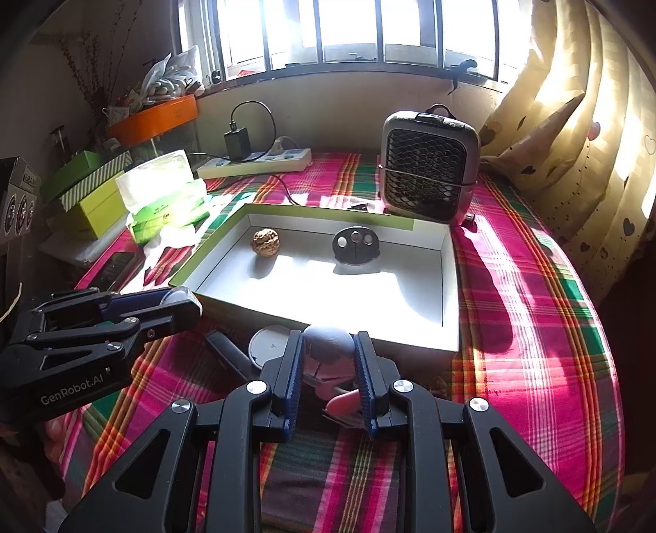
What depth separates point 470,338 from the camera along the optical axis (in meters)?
0.179

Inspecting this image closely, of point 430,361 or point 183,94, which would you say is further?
point 183,94

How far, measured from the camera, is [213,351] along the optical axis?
16.4 centimetres

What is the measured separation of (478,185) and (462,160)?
23.3cm

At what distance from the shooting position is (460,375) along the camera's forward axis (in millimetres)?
158

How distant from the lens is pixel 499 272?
8.99 inches

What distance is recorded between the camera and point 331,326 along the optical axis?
0.373 ft

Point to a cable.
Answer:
[340,400]

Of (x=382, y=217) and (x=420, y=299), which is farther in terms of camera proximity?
(x=382, y=217)

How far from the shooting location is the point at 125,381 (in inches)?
2.88

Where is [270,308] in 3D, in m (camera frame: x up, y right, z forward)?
(-0.029, -0.049, 0.217)

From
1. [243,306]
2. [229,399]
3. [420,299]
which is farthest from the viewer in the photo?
[420,299]

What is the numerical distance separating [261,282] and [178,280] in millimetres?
82

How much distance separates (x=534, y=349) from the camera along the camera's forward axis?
0.159m

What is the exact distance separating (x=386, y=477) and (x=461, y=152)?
0.287m

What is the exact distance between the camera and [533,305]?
0.191 m

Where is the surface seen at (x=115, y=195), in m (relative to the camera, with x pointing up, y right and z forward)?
(0.180, -0.472, 0.400)

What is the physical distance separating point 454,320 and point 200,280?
0.235 metres
